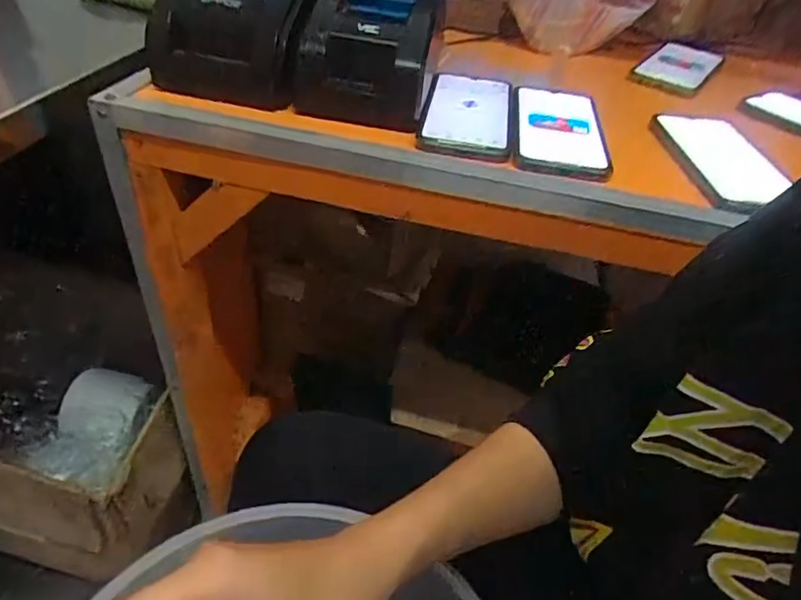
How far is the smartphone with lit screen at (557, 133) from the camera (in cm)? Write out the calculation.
Endpoints: (514, 155), (609, 155)
Physical size ≈ 8.6 cm
Size in the image = 609 − 514 = 95 px
Focal length ≈ 580 px
Depth = focal length × physical size / size in the image = 580 × 8.6 / 95 = 52.5 cm
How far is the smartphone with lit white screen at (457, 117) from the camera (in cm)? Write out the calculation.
Endpoints: (416, 132), (509, 132)
Physical size ≈ 8.6 cm
Size in the image = 509 − 416 = 93 px
Depth = focal length × physical size / size in the image = 580 × 8.6 / 93 = 53.6 cm
